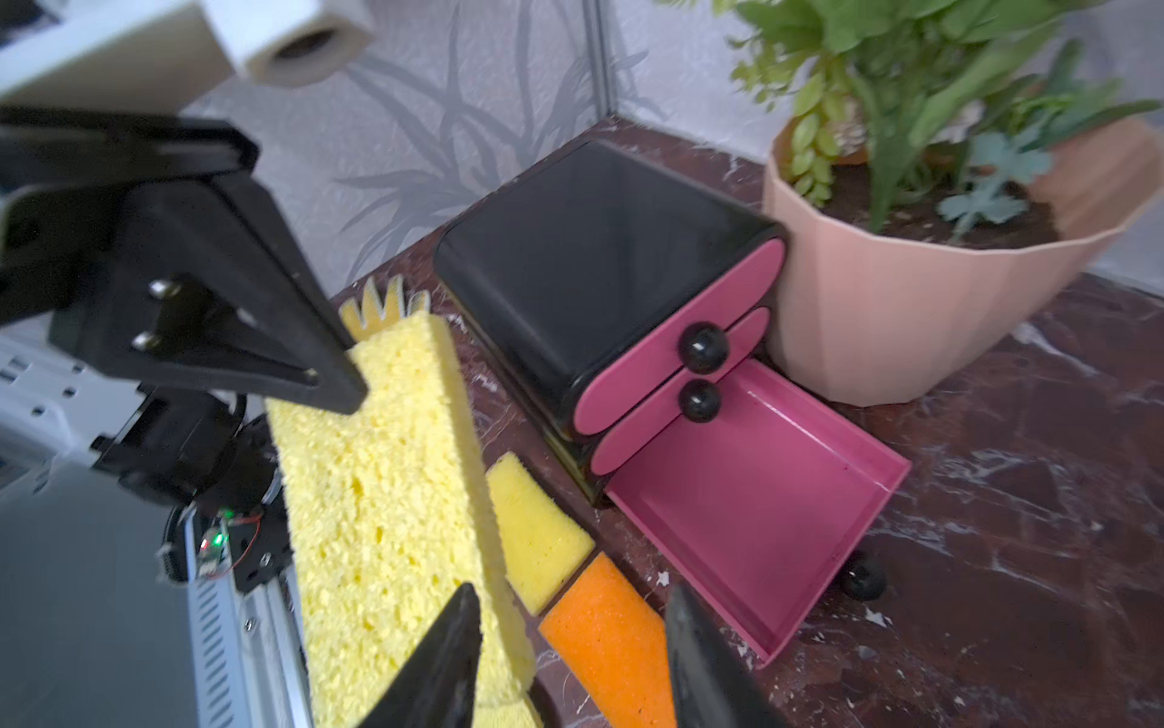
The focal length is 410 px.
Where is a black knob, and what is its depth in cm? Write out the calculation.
Pixel: (705, 347)
Edge pixels: (679, 348), (729, 348)
Apparent size = 729 - 679 = 50 px
Real size ≈ 2.9 cm
Distance from the camera = focal length · real size / apparent size = 410 · 2.9 / 50 = 23.8 cm
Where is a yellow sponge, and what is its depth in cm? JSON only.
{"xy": [394, 524], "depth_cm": 13.5}
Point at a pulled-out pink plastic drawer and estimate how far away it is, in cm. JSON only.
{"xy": [753, 494], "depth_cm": 33.3}
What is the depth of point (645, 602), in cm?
31.7
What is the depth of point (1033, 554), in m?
0.28
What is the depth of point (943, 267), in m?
0.22
